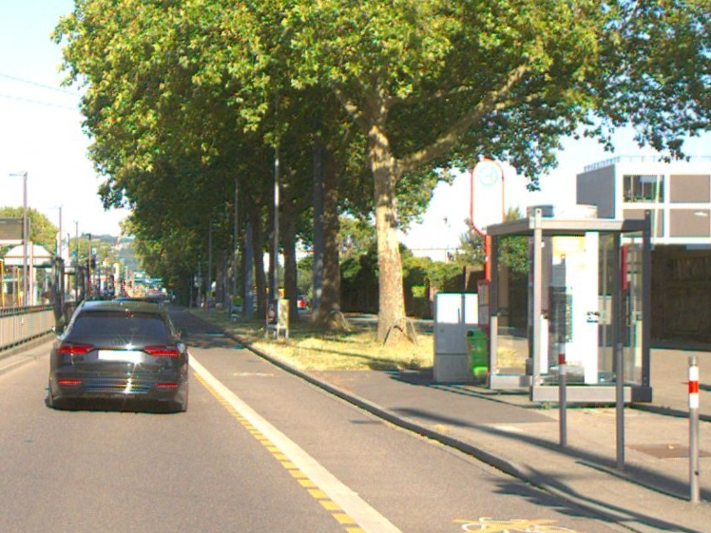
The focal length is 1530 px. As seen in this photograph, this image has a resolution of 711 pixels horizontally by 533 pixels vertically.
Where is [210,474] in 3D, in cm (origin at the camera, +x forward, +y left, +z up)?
(1314, 124, -171)

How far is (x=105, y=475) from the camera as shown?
12.8m

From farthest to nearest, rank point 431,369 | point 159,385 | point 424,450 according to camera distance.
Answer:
1. point 431,369
2. point 159,385
3. point 424,450

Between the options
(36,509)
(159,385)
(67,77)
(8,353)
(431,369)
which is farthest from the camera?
(67,77)

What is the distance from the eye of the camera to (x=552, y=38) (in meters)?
40.5

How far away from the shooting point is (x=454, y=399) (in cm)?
2196

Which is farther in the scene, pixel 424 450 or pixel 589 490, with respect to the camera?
pixel 424 450

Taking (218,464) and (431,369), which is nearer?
(218,464)

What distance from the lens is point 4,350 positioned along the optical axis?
1361 inches

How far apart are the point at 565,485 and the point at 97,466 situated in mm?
4027

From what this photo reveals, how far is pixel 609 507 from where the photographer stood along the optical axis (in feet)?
39.4

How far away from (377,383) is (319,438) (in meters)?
8.96

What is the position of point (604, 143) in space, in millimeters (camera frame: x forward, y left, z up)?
(46802, -7280, 3452)

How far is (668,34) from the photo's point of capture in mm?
40510

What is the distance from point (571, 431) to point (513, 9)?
2363cm

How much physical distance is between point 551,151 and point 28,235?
1912 centimetres

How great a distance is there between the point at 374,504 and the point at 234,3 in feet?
77.4

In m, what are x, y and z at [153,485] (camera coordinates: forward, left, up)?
(12.17, 1.61, -1.67)

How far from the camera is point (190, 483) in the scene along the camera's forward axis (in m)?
12.5

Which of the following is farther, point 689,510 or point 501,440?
point 501,440

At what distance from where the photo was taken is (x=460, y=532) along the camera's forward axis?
10.4 m

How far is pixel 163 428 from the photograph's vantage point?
17.6 meters

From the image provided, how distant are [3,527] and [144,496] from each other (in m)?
1.98
